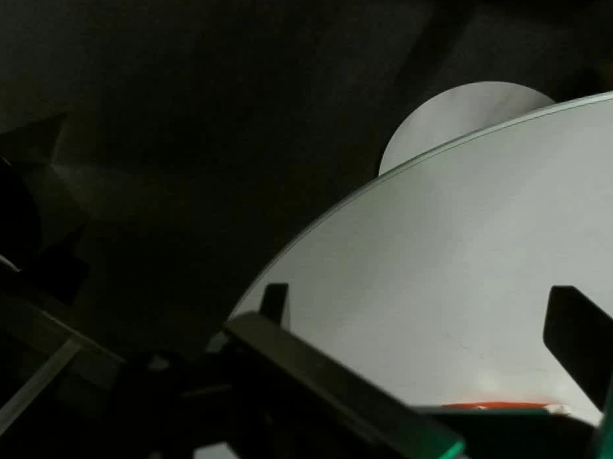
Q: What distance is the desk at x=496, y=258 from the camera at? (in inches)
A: About 14.8 in.
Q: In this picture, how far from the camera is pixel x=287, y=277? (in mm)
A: Depth: 420 mm.
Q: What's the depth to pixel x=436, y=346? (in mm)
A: 423 mm.
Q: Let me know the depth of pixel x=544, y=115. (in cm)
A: 32.0 cm.
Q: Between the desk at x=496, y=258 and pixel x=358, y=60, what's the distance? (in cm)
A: My estimate is 87.4 cm.
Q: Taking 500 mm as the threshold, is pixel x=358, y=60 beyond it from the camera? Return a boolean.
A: true
